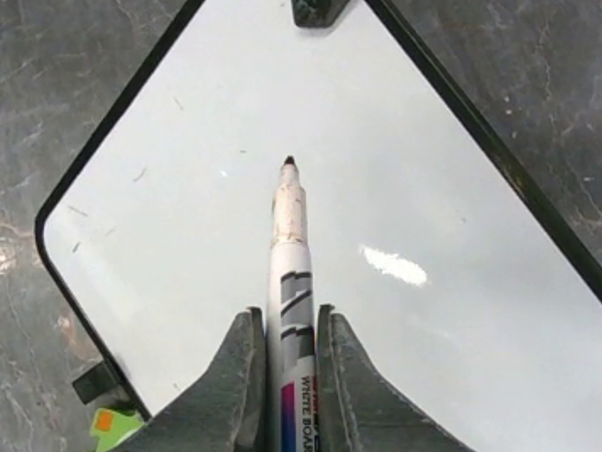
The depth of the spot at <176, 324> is thirteen inches.
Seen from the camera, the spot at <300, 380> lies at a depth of four inches.
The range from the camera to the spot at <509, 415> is nine inches.
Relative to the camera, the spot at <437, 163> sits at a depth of nine inches.
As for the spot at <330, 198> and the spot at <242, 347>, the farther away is the spot at <330, 198>.
